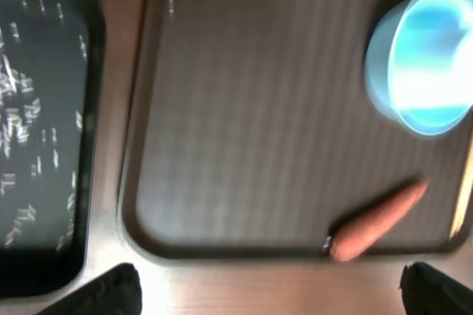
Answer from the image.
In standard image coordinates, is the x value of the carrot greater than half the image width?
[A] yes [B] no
A

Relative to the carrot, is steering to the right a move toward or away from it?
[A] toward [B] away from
A

